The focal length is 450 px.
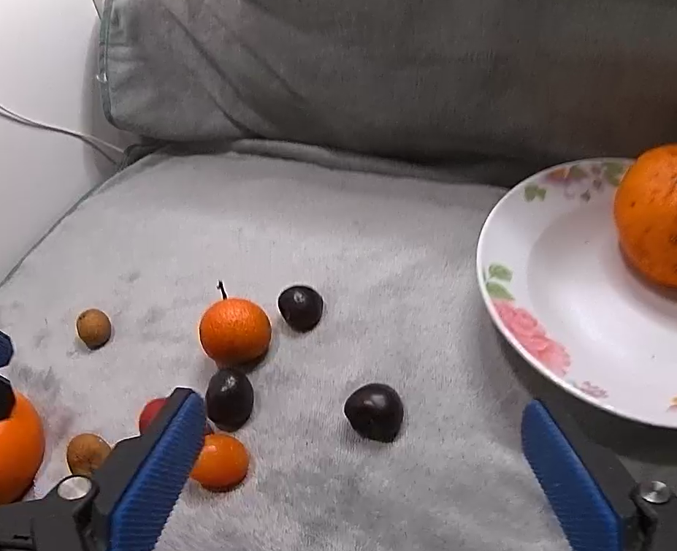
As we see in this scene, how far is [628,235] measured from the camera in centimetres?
18.8

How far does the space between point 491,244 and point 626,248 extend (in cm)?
7.3

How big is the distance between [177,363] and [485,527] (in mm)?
185

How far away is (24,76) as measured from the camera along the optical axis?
0.360m

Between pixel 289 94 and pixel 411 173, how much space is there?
115mm

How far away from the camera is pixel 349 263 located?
26.9 centimetres

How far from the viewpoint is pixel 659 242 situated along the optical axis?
0.560ft

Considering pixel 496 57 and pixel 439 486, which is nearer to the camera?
pixel 439 486

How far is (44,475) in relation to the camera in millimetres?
200

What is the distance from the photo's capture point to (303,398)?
210mm

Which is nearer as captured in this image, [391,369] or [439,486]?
[439,486]

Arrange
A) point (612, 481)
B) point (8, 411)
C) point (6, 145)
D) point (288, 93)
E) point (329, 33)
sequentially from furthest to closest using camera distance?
1. point (6, 145)
2. point (288, 93)
3. point (329, 33)
4. point (8, 411)
5. point (612, 481)

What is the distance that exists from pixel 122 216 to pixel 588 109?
39.6 centimetres

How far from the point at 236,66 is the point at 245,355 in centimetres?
24.8

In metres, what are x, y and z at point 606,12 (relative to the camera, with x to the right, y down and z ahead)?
(0.136, -0.136, 0.171)

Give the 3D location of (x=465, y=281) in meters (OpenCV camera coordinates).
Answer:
(0.068, 0.003, 0.236)

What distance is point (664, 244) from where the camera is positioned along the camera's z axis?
6.64 inches

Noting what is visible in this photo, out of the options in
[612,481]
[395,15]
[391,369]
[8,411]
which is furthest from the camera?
[395,15]

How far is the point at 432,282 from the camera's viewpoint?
0.792ft

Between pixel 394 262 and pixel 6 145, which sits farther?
pixel 6 145

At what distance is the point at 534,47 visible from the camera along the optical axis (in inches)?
8.10

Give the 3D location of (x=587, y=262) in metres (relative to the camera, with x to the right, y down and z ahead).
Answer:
(0.134, -0.007, 0.217)

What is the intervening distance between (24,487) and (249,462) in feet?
0.474
